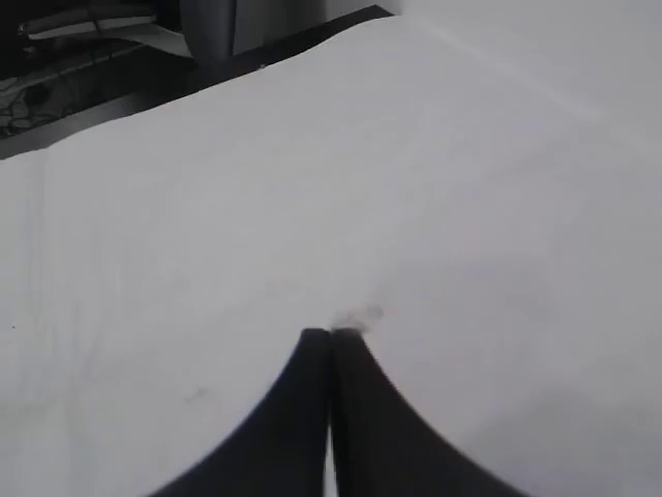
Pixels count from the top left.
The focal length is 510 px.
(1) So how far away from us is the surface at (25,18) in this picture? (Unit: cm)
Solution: 109.0 centimeters
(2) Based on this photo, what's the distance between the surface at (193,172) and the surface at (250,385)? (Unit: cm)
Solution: 21.0 centimeters
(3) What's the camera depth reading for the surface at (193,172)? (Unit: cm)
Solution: 41.0 centimeters
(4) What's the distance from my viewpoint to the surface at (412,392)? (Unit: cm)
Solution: 23.6 centimeters
